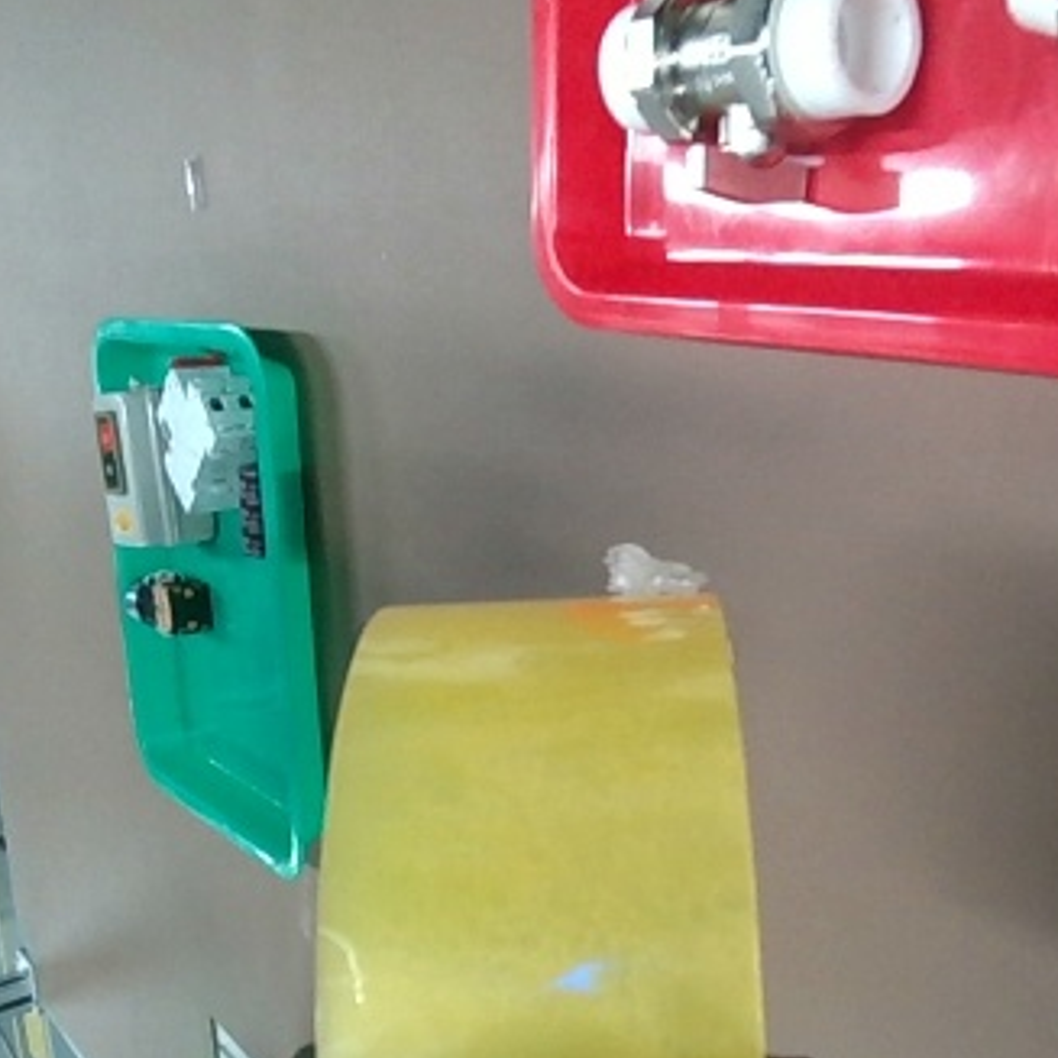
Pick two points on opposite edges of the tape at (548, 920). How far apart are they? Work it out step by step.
Real size ≈ 4.7 cm
Edge pixels: (315, 1002), (761, 980)
Apparent size = √((761 - 315)² + (1002 - 980)²) = 447 px
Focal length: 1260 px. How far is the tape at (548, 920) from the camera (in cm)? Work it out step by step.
Distance = focal length × real size / apparent size = 1260 × 4.7 / 447 = 13.2 cm
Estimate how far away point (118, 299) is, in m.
0.875
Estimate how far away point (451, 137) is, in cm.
55.0
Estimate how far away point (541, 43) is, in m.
0.453
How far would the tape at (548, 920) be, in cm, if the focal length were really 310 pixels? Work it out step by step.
Distance = focal length × real size / apparent size = 310 × 4.7 / 447 = 3.3 cm
